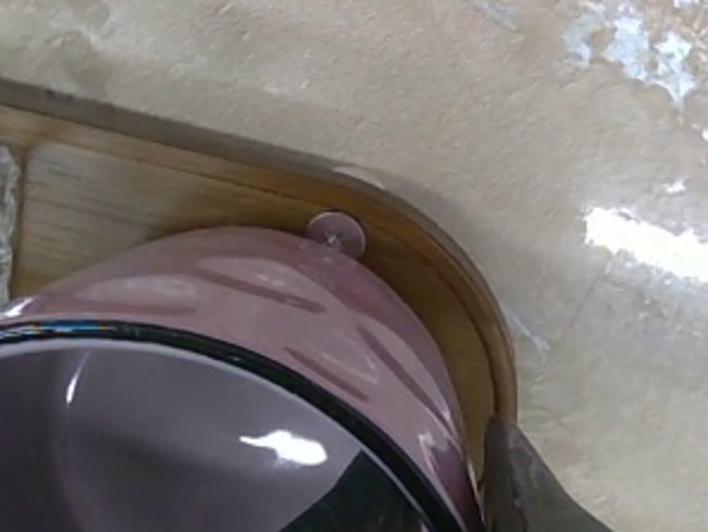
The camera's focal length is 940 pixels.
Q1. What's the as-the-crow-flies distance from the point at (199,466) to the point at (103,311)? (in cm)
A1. 7.1

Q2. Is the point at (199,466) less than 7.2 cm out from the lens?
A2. no

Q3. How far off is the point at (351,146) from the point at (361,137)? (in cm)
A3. 0.3

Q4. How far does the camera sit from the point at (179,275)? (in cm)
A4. 13.5

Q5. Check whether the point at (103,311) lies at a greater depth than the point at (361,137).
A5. no

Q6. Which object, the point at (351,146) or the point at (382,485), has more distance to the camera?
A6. point at (351,146)

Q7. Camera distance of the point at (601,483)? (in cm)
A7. 22.5

